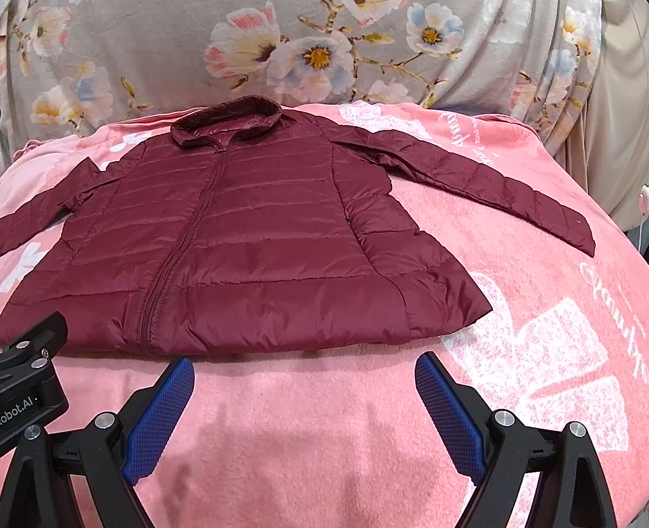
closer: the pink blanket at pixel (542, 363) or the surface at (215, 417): the surface at (215, 417)
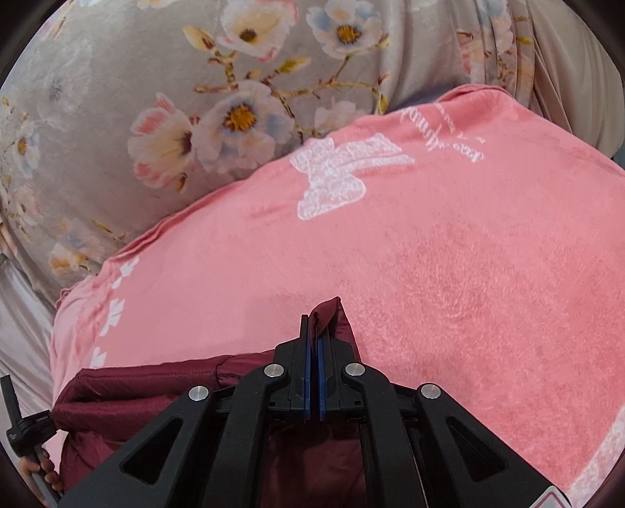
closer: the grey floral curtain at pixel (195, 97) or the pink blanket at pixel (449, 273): the pink blanket
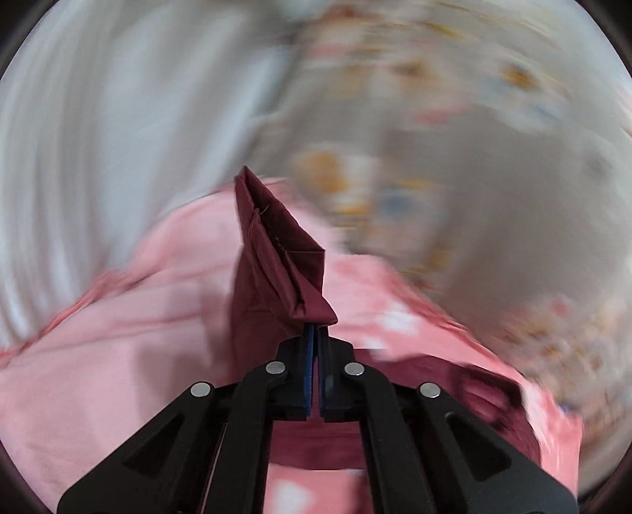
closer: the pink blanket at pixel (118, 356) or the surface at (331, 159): the pink blanket at pixel (118, 356)
